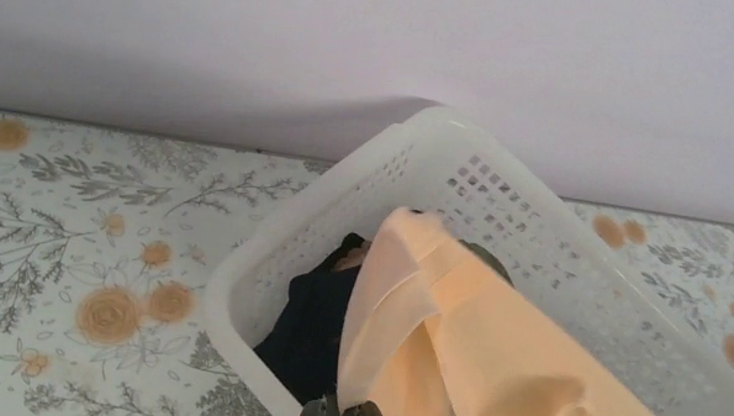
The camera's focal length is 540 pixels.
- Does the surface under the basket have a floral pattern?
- Yes, it does.
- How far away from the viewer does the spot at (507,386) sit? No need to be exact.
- ~15 cm
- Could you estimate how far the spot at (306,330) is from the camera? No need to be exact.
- ~34 cm
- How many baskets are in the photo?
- There is one basket.
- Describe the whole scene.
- A white plastic basket with holes in its sides sits on a pale surface printed with orange flowers and grey leafy sprigs, next to a plain light wall. A peach-coloured cloth is at the front, over the basket, with dark fabric lying inside. The tips of a dark gripper show at the bottom edge.
